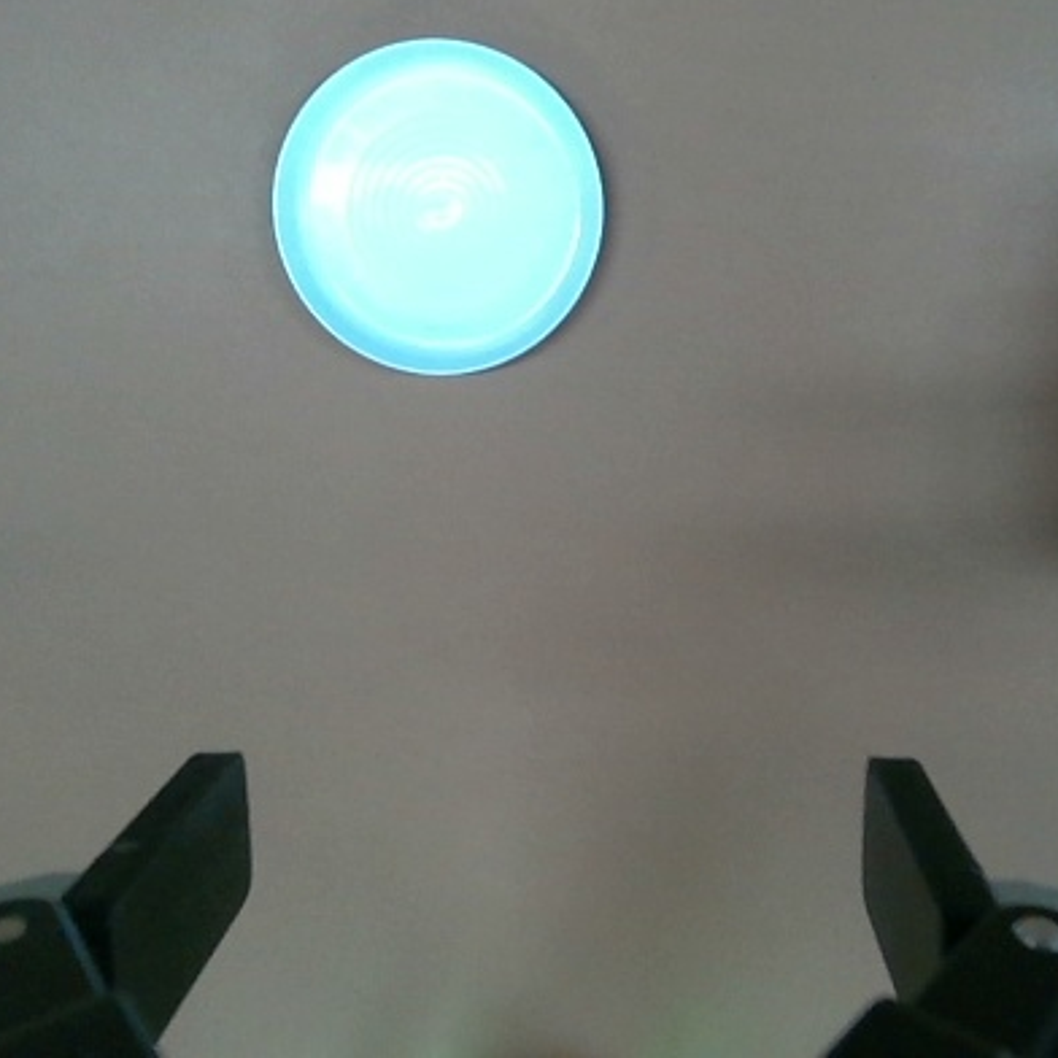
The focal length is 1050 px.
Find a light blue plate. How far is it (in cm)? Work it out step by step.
Pixel: (435, 201)
Endpoints: (438, 41), (438, 373)
Size in pixels = 373 - 41 = 332 px
Real size ≈ 18.4 cm
Depth = focal length · real size / size in pixels = 1050 · 18.4 / 332 = 58.2 cm
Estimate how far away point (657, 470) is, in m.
0.626
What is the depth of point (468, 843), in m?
0.661
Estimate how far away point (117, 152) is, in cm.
59.7
